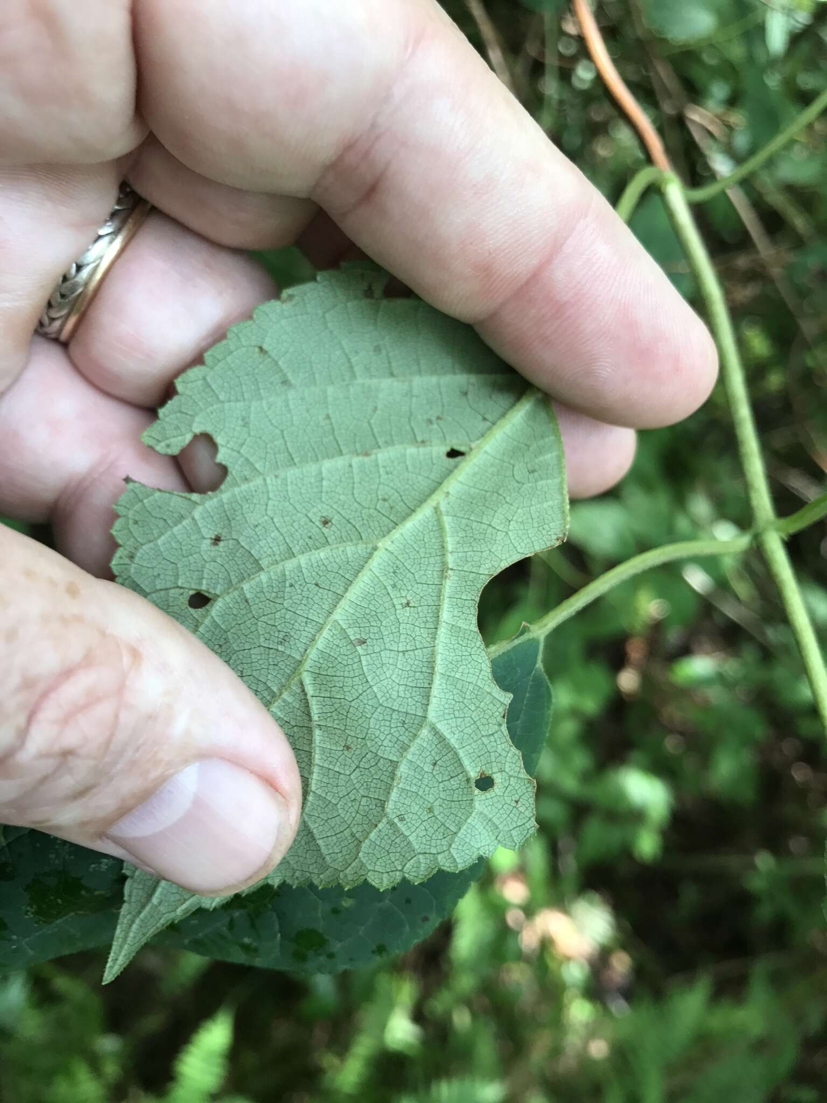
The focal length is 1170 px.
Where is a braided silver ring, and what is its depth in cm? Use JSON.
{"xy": [92, 267], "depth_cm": 12.8}
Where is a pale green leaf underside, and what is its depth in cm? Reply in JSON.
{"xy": [361, 563], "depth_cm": 11.2}
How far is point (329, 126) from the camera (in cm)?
11.2
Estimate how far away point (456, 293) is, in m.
0.12
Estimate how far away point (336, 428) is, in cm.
11.7
